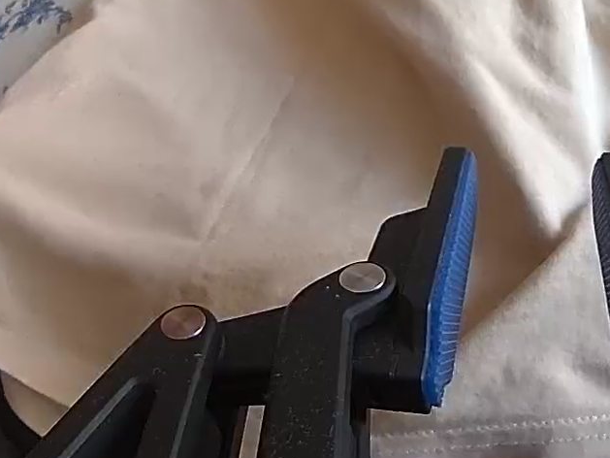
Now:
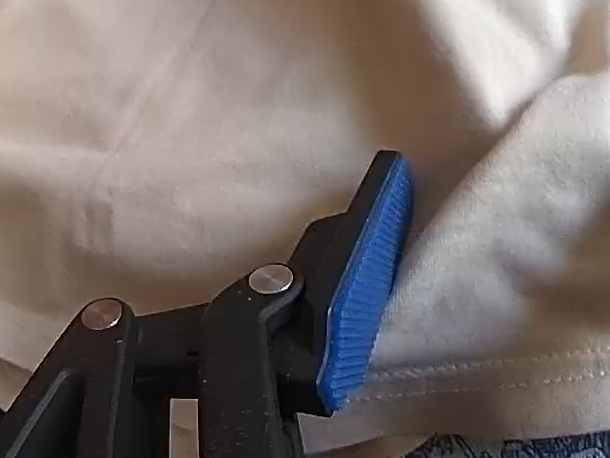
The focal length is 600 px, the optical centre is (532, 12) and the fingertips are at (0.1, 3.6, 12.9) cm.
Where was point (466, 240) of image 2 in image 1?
[531, 325]
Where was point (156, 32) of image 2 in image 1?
[232, 128]
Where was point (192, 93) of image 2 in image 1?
[275, 192]
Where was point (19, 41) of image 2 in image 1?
[93, 120]
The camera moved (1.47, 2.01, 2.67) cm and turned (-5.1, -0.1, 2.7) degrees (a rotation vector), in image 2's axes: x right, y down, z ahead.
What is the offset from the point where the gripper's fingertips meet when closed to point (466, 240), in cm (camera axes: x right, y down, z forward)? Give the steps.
Match in image 1: (531, 325)
Lens distortion: too large to triangulate
Estimated depth ≈ 10.4 cm
Right of the camera ≈ -1.2 cm
Down from the camera ≈ 4.2 cm
Offset = (right, down, depth) − fingertips = (-1.2, 4.2, 10.4) − (0.1, 3.6, 12.9) = (-1.3, 0.6, -2.5) cm
Between the fingers? maybe
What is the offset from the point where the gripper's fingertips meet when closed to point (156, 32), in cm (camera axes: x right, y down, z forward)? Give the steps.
Match in image 1: (232, 128)
Lens distortion: too large to triangulate
Estimated depth ≈ 15.0 cm
Right of the camera ≈ -11.0 cm
Down from the camera ≈ 0.6 cm
Offset = (right, down, depth) − fingertips = (-11.0, 0.6, 15.0) − (0.1, 3.6, 12.9) = (-11.1, -3.0, 2.1) cm
Between the fingers? no
